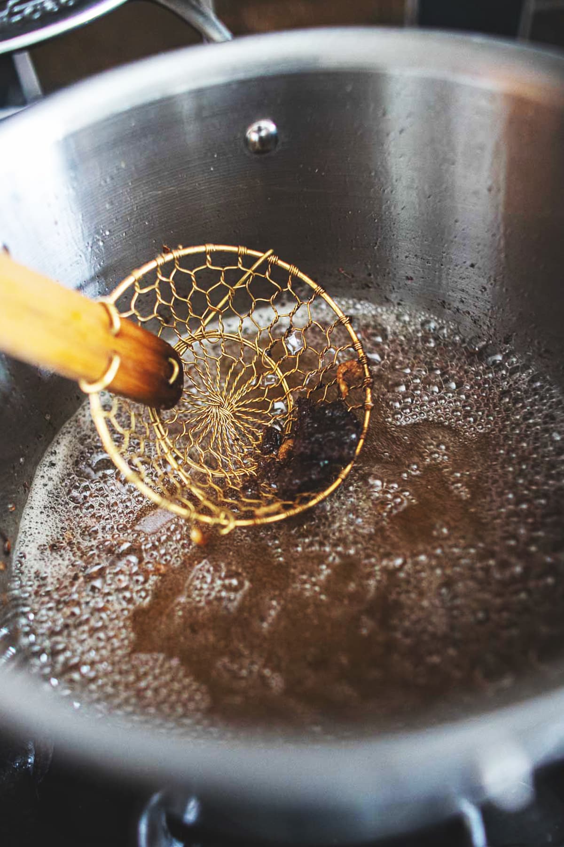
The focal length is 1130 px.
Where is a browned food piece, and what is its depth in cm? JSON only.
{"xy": [313, 449], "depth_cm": 43.8}
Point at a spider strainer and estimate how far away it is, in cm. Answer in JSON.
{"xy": [231, 381], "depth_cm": 50.4}
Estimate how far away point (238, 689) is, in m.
0.390
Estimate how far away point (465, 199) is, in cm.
46.4
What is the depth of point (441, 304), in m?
0.498
